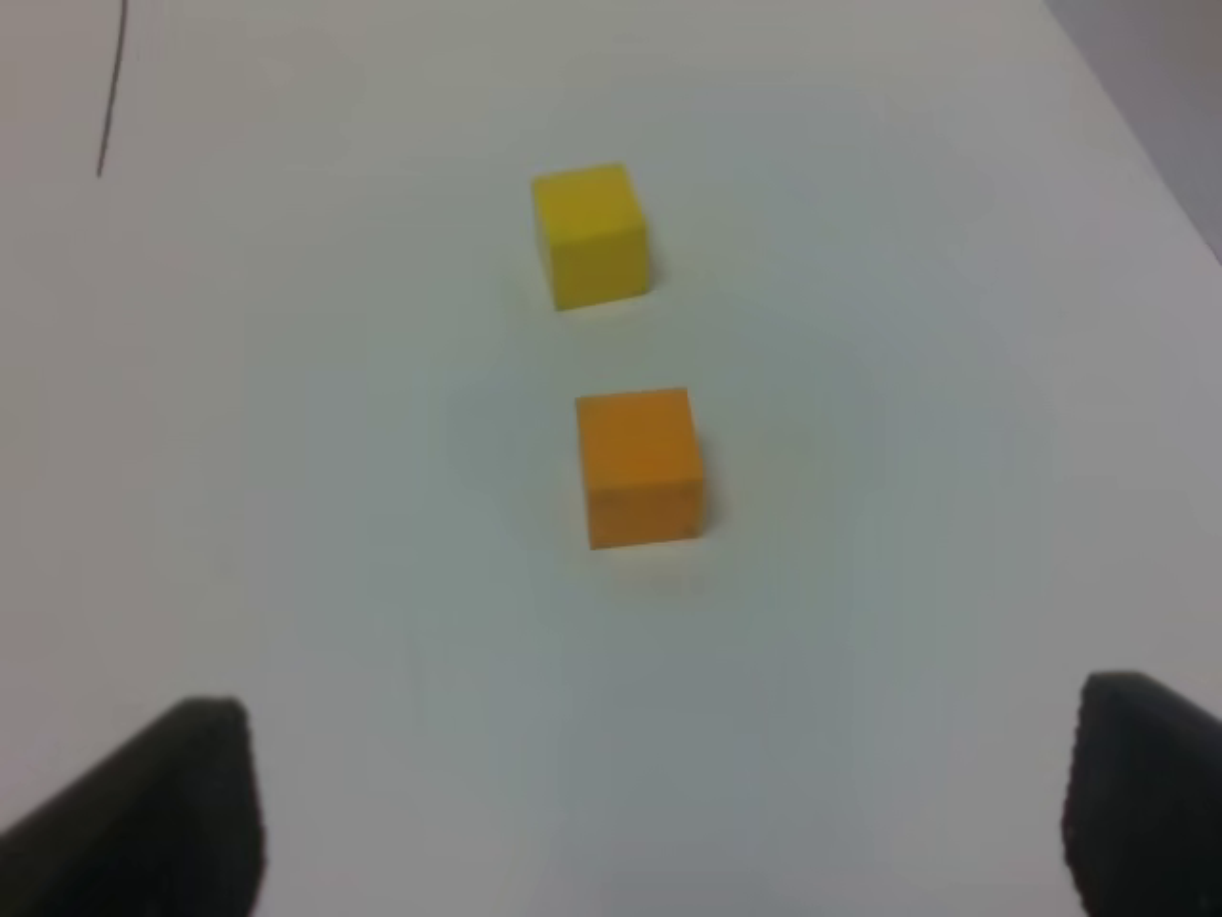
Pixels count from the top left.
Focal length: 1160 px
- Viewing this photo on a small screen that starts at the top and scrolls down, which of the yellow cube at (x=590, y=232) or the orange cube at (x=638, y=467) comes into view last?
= the orange cube
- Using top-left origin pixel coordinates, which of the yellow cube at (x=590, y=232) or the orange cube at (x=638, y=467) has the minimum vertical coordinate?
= the yellow cube
